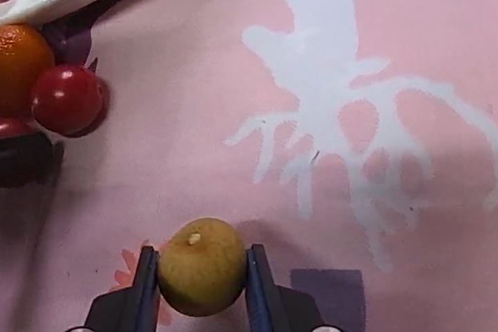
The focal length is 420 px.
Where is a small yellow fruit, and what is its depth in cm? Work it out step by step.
Pixel: (201, 263)
Opposite edges: (202, 219), (202, 316)
Size in pixels = 316 - 219 = 97 px
Physical size: about 2.6 cm
Distance from the camera = focal length * physical size / size in pixels = 420 * 2.6 / 97 = 11.3 cm
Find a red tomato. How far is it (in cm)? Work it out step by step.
Pixel: (67, 96)
Opposite edges: (51, 131), (83, 67)
Size in pixels = sqrt((83 - 51)^2 + (131 - 67)^2) = 72 px
Physical size: about 3.0 cm
Distance from the camera = focal length * physical size / size in pixels = 420 * 3.0 / 72 = 17.5 cm
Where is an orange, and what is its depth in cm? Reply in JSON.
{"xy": [10, 58], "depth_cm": 16.9}
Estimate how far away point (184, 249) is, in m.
0.106
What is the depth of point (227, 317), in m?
0.133
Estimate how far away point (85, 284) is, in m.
0.155
